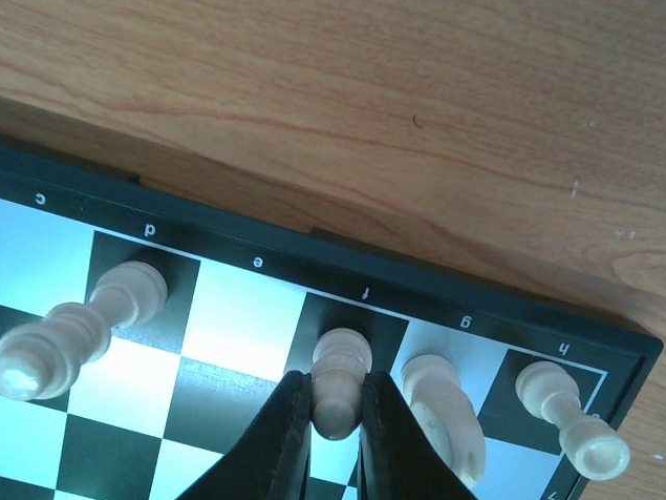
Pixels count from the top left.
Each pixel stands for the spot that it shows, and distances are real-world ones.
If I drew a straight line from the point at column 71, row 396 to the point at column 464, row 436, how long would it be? Straight line: 12.0 cm.
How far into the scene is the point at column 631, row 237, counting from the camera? Estimated at 13.1 cm.
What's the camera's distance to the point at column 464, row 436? Approximately 9.1 cm.
